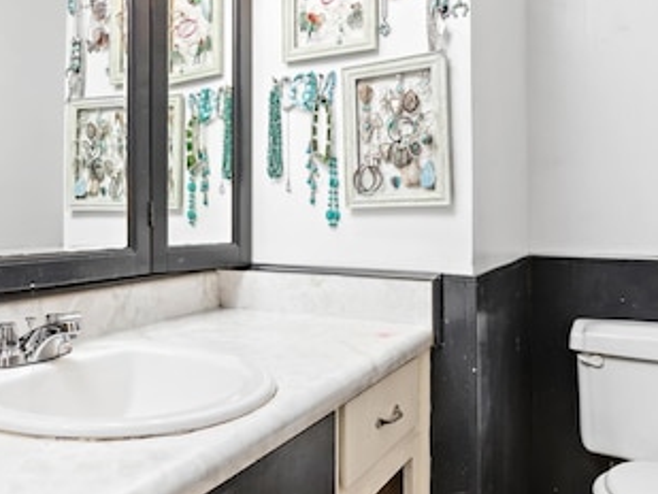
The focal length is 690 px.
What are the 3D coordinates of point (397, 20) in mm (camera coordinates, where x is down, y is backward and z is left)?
(-526, -1646, -147)

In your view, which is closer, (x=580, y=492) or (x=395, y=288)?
(x=395, y=288)

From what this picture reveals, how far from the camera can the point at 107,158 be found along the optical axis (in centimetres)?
142

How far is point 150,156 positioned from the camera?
1.51 meters

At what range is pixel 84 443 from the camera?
0.75 meters

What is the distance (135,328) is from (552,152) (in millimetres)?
1399

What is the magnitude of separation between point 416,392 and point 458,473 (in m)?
0.20

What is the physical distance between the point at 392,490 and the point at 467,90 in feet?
3.00

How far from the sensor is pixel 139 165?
148 cm

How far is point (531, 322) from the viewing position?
226 cm

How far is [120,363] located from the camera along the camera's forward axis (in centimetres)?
122

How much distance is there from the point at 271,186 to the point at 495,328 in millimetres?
647

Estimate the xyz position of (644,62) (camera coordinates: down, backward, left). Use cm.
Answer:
(-52, -215, -86)

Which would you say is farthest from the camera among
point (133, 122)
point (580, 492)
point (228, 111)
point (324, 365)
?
point (580, 492)

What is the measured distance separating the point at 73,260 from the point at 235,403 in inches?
22.9

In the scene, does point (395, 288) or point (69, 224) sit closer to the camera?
point (69, 224)

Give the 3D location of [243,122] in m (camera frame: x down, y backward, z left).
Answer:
(-0.33, -1.82, 0.23)

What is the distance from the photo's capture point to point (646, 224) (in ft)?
7.12

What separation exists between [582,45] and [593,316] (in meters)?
0.80

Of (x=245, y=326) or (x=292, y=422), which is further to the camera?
(x=245, y=326)

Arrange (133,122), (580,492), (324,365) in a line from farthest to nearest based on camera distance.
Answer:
(580,492)
(133,122)
(324,365)

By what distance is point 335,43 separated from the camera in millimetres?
1702

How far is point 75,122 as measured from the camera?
1.34 m
